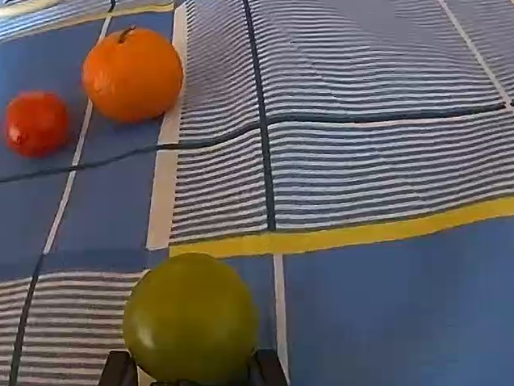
Camera-to-red tomato range? Give it in millimeters.
Answer:
188
Quick check: width of the green fruit? Give it in millimeters.
Answer:
32
ok so the green fruit and the orange located at (131, 75), which one is further away from the camera in this shot
Answer:
orange
